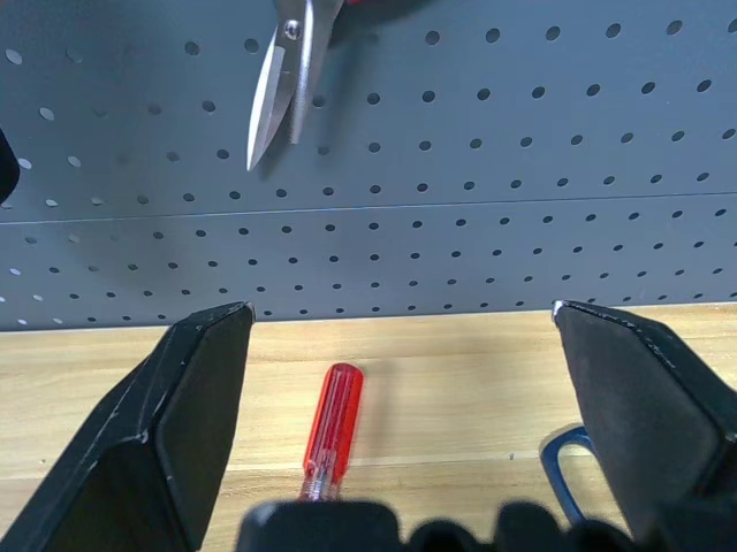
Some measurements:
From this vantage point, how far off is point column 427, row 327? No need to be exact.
12 inches

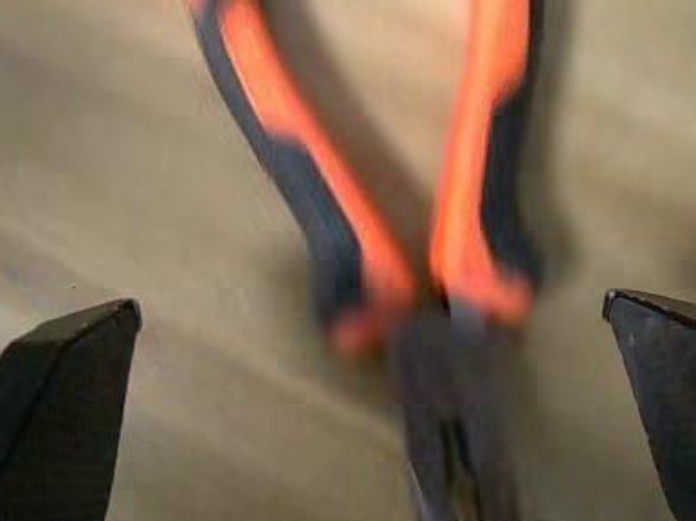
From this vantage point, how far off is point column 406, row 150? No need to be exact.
5 inches

